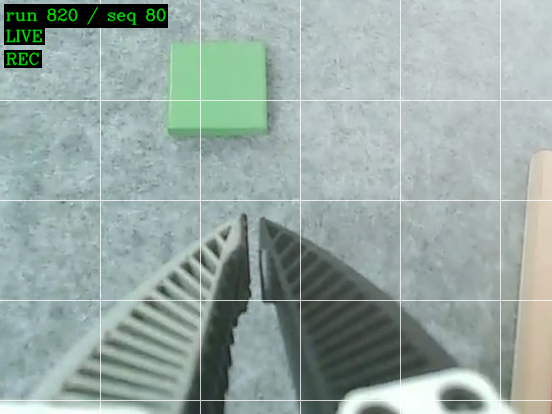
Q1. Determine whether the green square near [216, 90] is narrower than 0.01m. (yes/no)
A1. No.

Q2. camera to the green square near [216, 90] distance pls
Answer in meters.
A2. Approx. 0.191m.

